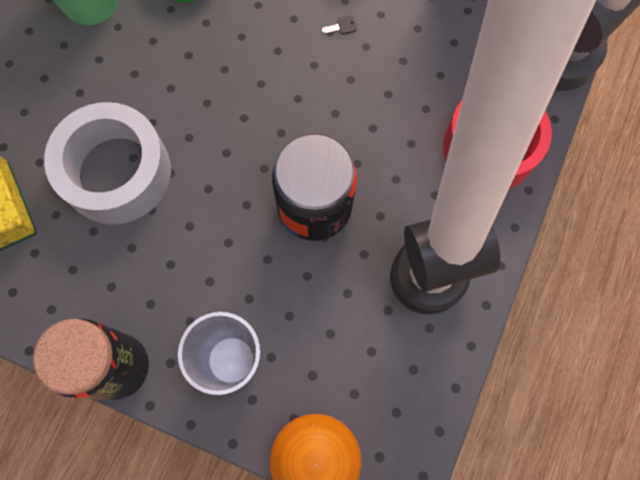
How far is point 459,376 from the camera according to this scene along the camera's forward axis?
62.3 centimetres

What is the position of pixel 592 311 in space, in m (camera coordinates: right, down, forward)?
(0.598, 0.157, 1.438)

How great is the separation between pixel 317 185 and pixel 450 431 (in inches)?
10.29

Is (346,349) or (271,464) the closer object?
(271,464)

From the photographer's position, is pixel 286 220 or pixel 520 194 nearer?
pixel 286 220

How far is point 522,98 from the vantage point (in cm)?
31.2

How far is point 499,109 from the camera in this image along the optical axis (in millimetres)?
323

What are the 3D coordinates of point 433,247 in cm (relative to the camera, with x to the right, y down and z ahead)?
(8.7, 0.6, 50.1)

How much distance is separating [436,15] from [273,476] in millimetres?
506

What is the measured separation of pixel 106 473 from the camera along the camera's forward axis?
134.7 cm

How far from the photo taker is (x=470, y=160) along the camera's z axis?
373 mm

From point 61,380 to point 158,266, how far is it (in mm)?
176

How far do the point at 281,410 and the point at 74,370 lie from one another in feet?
0.654

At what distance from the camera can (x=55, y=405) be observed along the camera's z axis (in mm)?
1381

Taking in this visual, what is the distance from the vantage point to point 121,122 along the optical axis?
0.638 m

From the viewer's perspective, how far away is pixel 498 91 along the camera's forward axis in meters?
0.313

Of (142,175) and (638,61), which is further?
(638,61)

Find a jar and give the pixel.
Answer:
(314, 186)
